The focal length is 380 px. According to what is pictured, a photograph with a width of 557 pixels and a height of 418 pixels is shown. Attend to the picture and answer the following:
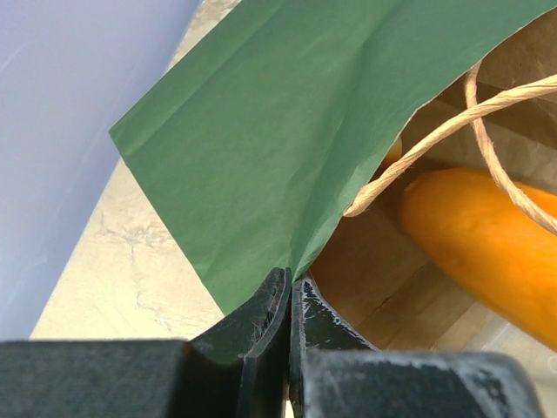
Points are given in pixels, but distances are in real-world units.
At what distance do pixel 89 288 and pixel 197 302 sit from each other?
0.430 ft

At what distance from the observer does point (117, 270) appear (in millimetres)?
398

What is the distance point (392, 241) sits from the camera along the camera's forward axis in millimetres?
196

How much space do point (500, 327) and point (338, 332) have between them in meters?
0.24

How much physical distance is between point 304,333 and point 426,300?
13.6 centimetres

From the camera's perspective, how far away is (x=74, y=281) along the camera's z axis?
414 millimetres

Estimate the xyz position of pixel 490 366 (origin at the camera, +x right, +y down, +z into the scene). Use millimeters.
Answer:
(19, 14, 31)

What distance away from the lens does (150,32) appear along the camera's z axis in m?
0.49

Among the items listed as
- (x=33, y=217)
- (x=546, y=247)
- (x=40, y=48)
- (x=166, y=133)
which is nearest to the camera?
(x=546, y=247)

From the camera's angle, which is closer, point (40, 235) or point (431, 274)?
point (431, 274)

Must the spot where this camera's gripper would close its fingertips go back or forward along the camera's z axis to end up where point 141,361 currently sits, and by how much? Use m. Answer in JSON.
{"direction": "back", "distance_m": 0.115}

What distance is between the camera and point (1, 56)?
0.37 metres

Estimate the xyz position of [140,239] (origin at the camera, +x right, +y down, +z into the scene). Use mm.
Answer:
(-142, 31, 402)

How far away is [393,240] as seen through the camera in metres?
0.20

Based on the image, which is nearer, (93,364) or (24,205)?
(93,364)

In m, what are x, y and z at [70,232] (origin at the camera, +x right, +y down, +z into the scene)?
(-0.243, 0.027, 0.460)

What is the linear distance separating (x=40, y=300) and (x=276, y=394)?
18.16 inches

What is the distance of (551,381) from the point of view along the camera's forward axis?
0.24m

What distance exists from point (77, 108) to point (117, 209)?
12.2 centimetres

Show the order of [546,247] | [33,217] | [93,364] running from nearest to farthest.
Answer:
1. [93,364]
2. [546,247]
3. [33,217]

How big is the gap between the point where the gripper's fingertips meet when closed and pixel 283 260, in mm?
6

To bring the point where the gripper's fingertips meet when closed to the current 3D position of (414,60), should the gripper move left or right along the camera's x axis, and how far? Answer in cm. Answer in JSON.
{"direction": "right", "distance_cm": 4.5}

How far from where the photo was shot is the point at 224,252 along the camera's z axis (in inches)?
6.73

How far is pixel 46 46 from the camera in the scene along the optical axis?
1.296ft

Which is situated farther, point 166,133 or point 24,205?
point 24,205

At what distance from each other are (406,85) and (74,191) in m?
0.43

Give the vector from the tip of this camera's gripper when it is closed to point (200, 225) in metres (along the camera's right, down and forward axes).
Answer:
(-0.043, -0.017, 0.038)
